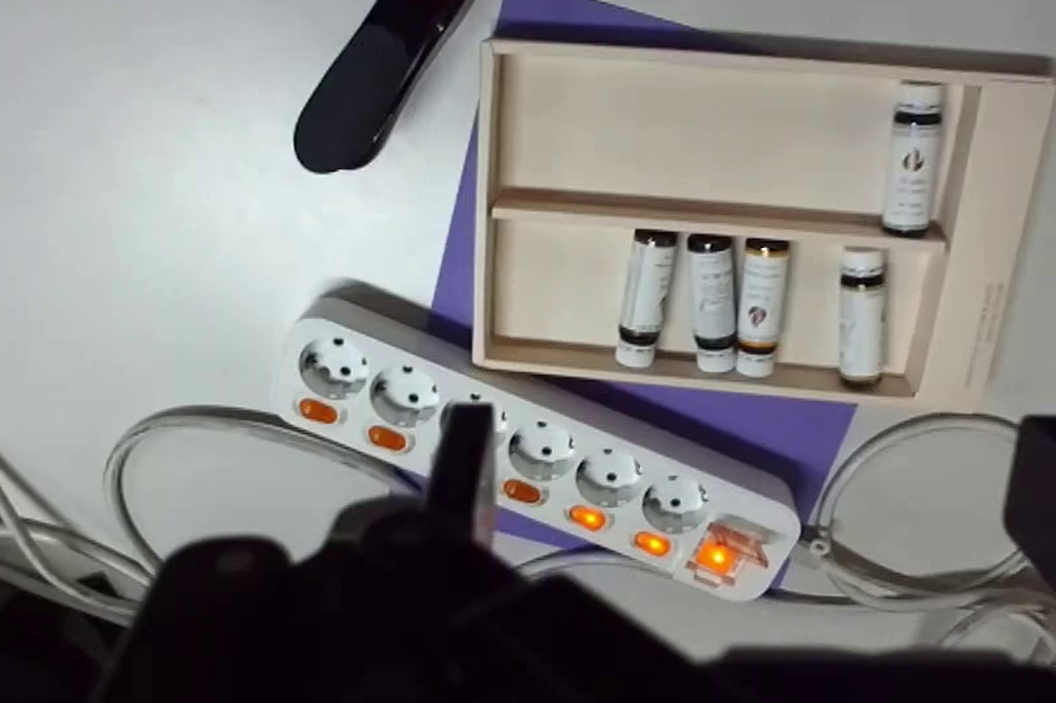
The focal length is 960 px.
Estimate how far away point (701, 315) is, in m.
0.531
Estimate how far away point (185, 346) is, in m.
0.578
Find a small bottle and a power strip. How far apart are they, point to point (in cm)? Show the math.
Small bottle: at (914, 154), depth ~ 49.2 cm
Power strip: at (652, 497), depth ~ 57.3 cm
Offset in the image plane ~ 22.9 cm
Depth offset = 57.3 - 49.2 = 8.1 cm
Total distance = sqrt(offset in the image plane**2 + depth offset**2) = sqrt(22.9**2 + 8.1**2) = 24.3 cm
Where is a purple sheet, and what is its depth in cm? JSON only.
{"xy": [779, 436], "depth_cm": 57.9}
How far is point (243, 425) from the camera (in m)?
0.589
